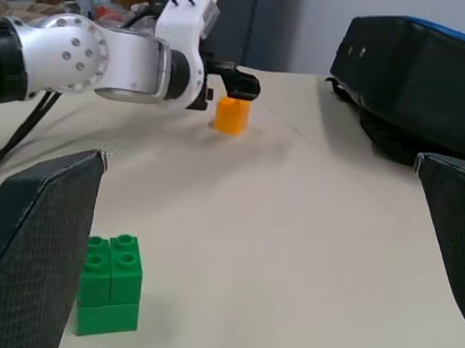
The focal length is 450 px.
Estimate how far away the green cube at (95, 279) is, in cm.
23.2
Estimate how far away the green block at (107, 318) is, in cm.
23.2
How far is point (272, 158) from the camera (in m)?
0.497
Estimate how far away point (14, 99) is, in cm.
31.8
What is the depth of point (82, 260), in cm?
8.8
